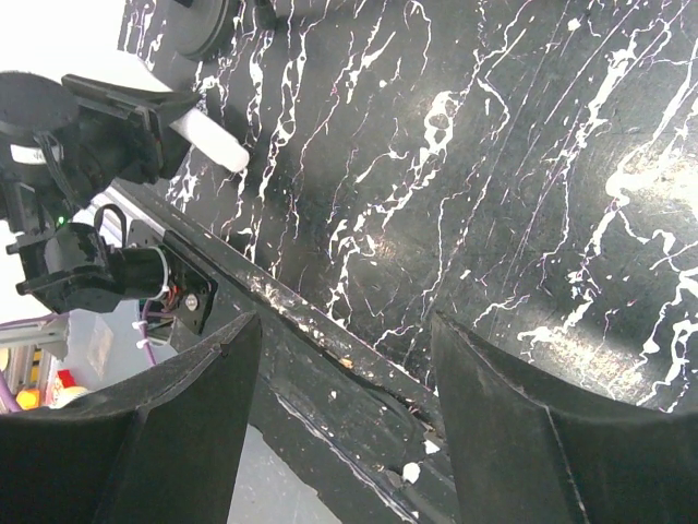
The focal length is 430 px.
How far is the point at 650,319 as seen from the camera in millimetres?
234

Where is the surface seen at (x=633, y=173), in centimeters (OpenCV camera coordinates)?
(15.9, -5.2, 23.8)

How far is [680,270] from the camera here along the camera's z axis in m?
0.23

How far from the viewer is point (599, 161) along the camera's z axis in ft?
0.81

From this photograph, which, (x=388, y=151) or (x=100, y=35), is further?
(x=100, y=35)

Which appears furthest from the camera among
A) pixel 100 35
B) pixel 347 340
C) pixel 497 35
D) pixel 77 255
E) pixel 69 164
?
pixel 100 35

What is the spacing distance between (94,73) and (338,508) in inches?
18.32

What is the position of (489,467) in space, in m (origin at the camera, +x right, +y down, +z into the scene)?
(0.029, 0.042, 0.089)

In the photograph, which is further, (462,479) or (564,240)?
(564,240)

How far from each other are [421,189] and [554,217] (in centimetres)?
9.6

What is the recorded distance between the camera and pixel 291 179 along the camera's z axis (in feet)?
1.31

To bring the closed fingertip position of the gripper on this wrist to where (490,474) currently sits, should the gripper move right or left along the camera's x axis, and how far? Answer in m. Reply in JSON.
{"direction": "right", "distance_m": 0.031}

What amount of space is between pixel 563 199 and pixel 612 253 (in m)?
0.04

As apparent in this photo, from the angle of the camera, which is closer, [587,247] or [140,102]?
[587,247]

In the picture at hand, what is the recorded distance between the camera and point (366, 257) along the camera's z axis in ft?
1.15

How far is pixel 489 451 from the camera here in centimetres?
8.9

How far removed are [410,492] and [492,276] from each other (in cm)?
18.1

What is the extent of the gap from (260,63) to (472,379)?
413 mm

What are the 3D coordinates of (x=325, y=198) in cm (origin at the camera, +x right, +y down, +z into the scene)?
(-2.1, -6.0, 37.5)

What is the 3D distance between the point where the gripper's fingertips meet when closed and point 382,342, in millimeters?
199

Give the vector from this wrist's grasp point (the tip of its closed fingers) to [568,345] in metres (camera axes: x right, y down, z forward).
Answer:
(0.136, 0.029, 0.111)

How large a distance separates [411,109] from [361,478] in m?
0.30

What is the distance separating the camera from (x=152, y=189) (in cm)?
55.5

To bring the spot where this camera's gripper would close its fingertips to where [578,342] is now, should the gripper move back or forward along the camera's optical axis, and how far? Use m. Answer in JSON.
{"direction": "forward", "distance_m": 0.107}

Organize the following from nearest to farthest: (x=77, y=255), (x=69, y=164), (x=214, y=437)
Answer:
1. (x=214, y=437)
2. (x=69, y=164)
3. (x=77, y=255)

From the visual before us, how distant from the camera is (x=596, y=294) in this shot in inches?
9.85

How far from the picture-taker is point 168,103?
40.5 cm
